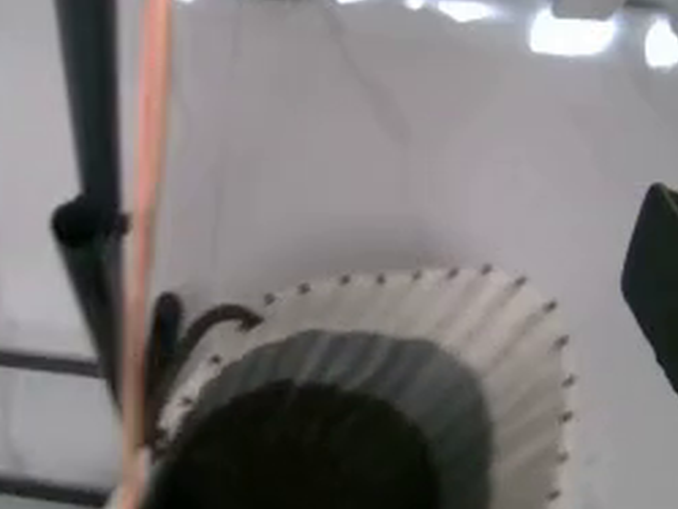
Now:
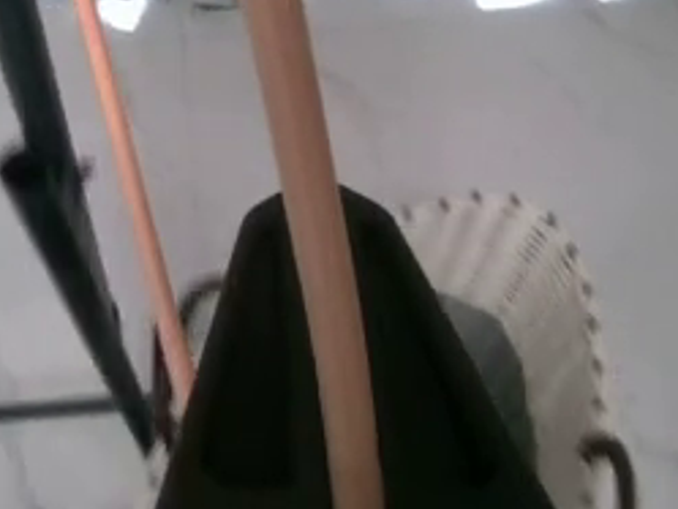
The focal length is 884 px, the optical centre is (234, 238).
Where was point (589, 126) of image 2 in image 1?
[612, 189]
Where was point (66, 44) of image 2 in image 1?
[127, 10]
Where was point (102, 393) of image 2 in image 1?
[89, 357]
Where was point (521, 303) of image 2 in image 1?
[504, 372]
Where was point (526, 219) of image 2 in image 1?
[529, 302]
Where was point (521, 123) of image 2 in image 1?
[547, 173]
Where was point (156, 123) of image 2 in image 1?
[195, 101]
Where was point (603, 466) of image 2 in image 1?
out of view
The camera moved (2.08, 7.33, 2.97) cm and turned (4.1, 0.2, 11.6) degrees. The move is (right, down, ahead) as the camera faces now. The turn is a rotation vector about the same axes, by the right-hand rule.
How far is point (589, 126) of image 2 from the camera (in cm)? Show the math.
Match in image 1: (612, 189)
Lens distortion: small
Corrected for the turn = (612, 189) rotated by (-4.1, -0.2, -11.6) degrees = (596, 178)
Parallax in y = 178 - 126 = 52 px
Pixels from centre = 178 - 238 = -60 px
Depth = (focal length * move down - pixels from centre * move ahead) / parallax = (884 * 7.33 - (-60) * 2.97) / 52 = (6479.72 - (-178.2)) / 52 = 6657.92 / 52 = 128.0 cm
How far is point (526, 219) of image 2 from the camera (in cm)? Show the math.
Match in image 1: (529, 302)
Lens distortion: small
Corrected for the turn = (529, 302) rotated by (-4.1, -0.2, -11.6) degrees = (540, 305)
Parallax in y = 305 - 219 = 86 px
Pixels from centre = 305 - 238 = 67 px
Depth = (focal length * move down - pixels from centre * move ahead) / parallax = (884 * 7.33 - 67 * 2.97) / 86 = (6479.72 - 198.99) / 86 = 6280.73 / 86 = 73.0 cm
